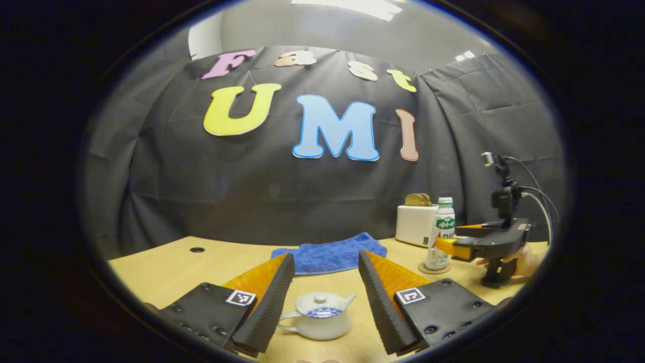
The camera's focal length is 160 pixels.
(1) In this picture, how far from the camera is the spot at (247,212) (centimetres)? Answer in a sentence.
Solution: Its depth is about 54.8 cm.
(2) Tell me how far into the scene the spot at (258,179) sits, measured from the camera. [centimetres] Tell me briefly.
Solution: Estimated at 56.0 cm.
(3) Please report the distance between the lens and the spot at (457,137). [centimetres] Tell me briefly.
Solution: 66.7 cm or so.
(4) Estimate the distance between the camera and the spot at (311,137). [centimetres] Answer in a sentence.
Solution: It's about 61.1 cm away.
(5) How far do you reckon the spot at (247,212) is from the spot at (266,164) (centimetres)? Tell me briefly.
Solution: Straight line: 21.3 cm.
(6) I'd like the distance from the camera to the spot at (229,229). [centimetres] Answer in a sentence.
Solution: The spot at (229,229) sits about 52.9 cm away.
